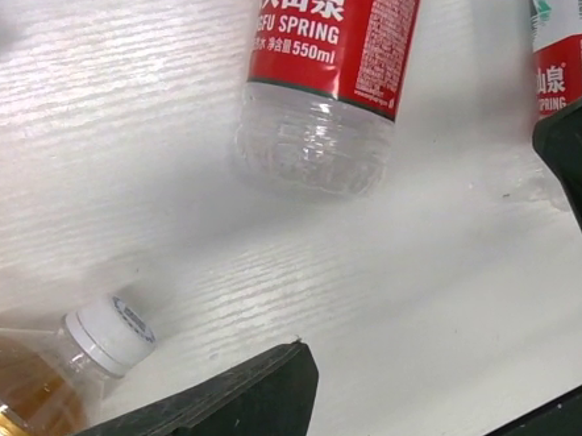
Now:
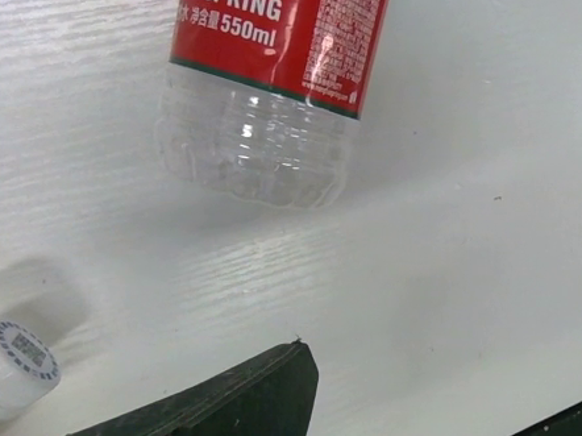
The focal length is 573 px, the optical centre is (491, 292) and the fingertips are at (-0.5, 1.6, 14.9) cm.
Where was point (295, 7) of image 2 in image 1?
[349, 33]
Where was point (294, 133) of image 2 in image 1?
[347, 132]
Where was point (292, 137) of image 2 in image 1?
[346, 135]
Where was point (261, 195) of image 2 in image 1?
[322, 183]
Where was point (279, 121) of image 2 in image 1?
[336, 122]
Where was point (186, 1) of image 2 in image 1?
[263, 34]
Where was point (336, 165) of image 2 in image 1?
[379, 158]
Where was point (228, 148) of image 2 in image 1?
[297, 145]
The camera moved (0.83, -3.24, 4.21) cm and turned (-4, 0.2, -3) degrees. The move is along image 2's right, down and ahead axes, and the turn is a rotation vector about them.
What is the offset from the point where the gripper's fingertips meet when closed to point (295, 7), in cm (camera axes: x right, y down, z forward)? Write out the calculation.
Same point in image 1: (349, 33)
Lens distortion: small
Corrected for the turn = (349, 33) rotated by (4, -0.2, 3) degrees = (357, -25)
Parallax in x = 357 - 295 = 62 px
Pixels from centre = 357 - 491 = -134 px
Depth = (focal length * move right - pixels from centre * move ahead) / parallax = (573 * 0.83 - (-134) * 4.21) / 62 = (475.59 - (-564.14)) / 62 = 1039.73 / 62 = 16.8 cm
Right of the camera = (x - centre x) * depth / focal length = (295 - 491) * 16.8 / 573 = -5.7 cm
Down from the camera = (y - centre y) * depth / focal length = (7 - 292) * 16.8 / 573 = -8.4 cm
From the fingertips = (right, down, depth) - fingertips = (-5.7, -8.4, 16.8) - (-0.5, 1.6, 14.9) = (-5.2, -10.0, 1.9) cm
Is that point where the fingertips would close? no
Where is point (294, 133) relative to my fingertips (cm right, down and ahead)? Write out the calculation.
Same point in image 1: (347, 132)
Lens distortion: small
Corrected for the turn = (347, 132) rotated by (4, -0.2, 3) degrees = (351, 80)
Parallax in x = 351 - 294 = 57 px
Pixels from centre = 351 - 491 = -140 px
Depth = (focal length * move right - pixels from centre * move ahead) / parallax = (573 * 0.83 - (-140) * 4.21) / 57 = (475.59 - (-589.4)) / 57 = 1064.99 / 57 = 18.7 cm
Right of the camera = (x - centre x) * depth / focal length = (294 - 491) * 18.7 / 573 = -6.4 cm
Down from the camera = (y - centre y) * depth / focal length = (133 - 292) * 18.7 / 573 = -5.2 cm
From the fingertips = (right, down, depth) - fingertips = (-6.4, -5.2, 18.7) - (-0.5, 1.6, 14.9) = (-5.9, -6.8, 3.8) cm
Is that point where the fingertips would close? no
